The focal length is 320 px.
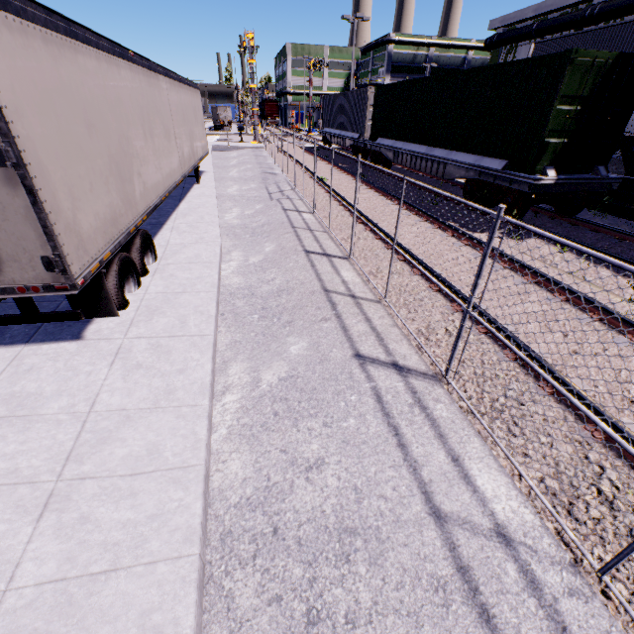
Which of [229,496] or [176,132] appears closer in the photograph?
[229,496]

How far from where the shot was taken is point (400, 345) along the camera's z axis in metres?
4.76

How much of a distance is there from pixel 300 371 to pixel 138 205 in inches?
183

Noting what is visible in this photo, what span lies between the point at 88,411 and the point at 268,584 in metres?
2.53

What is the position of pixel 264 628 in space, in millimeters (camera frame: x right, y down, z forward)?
(-361, 2163, 2201)

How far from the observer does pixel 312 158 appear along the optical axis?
2270cm

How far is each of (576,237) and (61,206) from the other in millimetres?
11441

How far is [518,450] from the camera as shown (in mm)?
3201

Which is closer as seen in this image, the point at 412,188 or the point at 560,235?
the point at 560,235

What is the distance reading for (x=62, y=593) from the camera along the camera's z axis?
2121 mm

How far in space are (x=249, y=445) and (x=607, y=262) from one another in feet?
11.3

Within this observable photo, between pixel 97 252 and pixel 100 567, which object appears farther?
pixel 97 252

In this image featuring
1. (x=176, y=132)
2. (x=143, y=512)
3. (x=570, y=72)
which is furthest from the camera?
(x=176, y=132)

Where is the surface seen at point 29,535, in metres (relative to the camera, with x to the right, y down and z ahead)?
(-2.19, 1.66, 2.41)

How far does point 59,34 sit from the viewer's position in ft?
12.7

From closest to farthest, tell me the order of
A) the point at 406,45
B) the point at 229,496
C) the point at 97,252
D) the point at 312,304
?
1. the point at 229,496
2. the point at 97,252
3. the point at 312,304
4. the point at 406,45

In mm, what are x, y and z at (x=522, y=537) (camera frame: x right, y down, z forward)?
(1693, 1816, 2611)

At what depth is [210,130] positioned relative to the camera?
62.4 metres

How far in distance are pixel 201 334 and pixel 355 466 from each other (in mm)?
2835

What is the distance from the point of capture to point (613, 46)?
47.9 feet

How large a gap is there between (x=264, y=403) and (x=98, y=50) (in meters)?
5.94

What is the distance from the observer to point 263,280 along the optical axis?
23.6 ft

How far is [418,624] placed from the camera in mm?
2148
